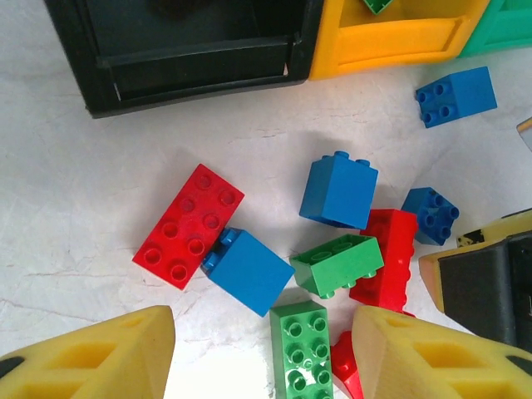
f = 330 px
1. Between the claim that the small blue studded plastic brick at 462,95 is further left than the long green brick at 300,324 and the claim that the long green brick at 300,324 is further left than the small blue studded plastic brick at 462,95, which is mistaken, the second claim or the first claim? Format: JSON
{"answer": "the first claim"}
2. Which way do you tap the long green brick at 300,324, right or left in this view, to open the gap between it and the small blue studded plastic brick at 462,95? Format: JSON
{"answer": "left"}
